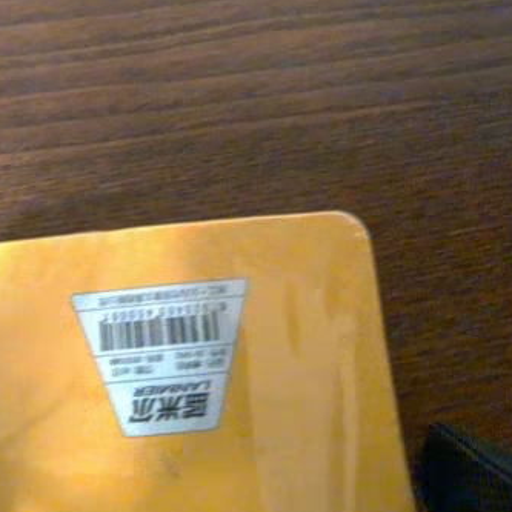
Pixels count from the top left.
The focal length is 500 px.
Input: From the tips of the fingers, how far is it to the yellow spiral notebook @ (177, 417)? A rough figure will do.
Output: The gap is 1 centimetre.
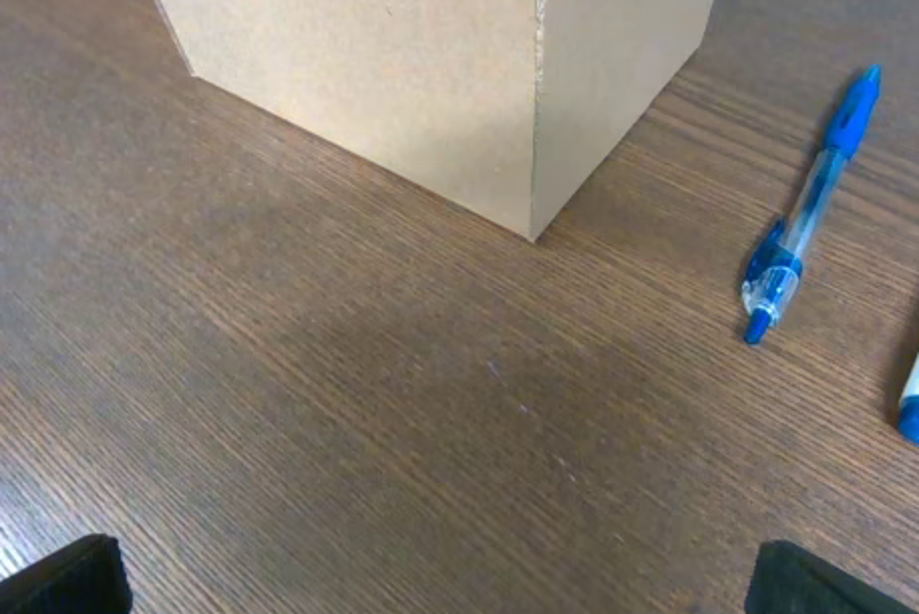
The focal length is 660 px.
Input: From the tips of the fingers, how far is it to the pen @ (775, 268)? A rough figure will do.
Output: The gap is 17 centimetres.
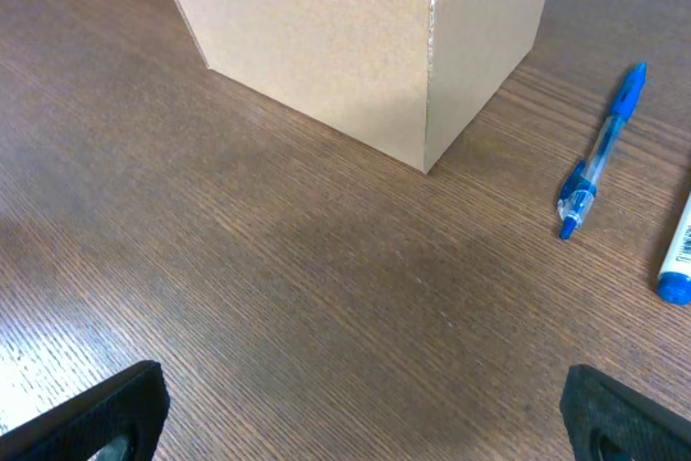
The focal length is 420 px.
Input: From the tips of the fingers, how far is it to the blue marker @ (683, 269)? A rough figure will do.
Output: The gap is 16 centimetres.
